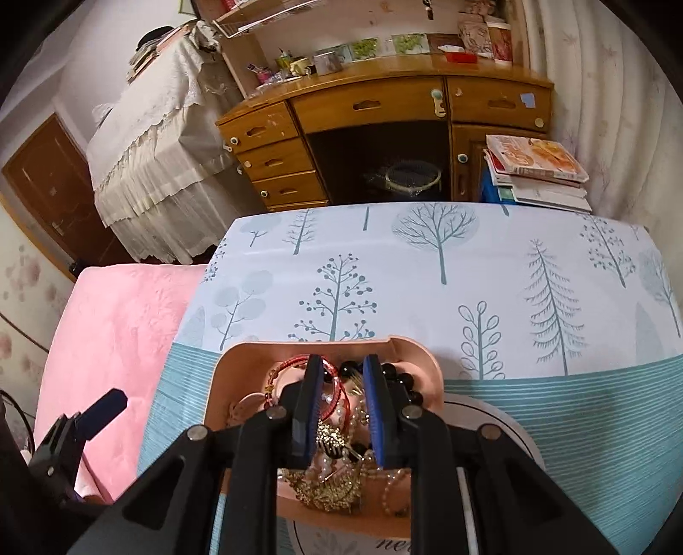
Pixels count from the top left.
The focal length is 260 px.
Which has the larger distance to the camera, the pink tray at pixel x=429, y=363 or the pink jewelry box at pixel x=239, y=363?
the pink jewelry box
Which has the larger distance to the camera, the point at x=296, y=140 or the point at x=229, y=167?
the point at x=229, y=167
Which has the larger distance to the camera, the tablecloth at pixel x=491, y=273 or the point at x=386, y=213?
the point at x=386, y=213
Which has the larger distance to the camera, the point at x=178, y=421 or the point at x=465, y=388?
the point at x=178, y=421
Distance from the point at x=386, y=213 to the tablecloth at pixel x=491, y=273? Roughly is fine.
about 142 millimeters
